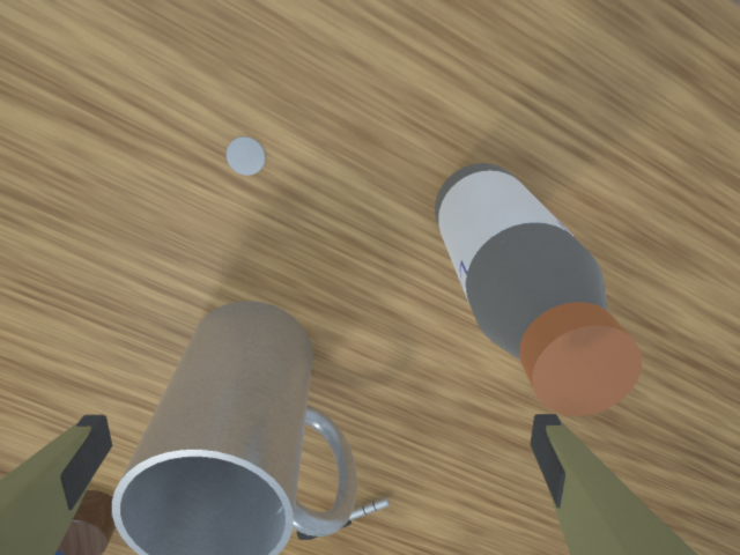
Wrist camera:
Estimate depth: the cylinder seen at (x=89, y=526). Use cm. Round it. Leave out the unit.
34

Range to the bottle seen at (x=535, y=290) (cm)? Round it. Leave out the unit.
17

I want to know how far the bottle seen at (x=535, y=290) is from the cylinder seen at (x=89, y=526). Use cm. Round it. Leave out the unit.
32

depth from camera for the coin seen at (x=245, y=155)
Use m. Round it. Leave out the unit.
0.26

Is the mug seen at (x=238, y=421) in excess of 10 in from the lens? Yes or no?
no

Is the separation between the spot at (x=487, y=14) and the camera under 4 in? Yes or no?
no

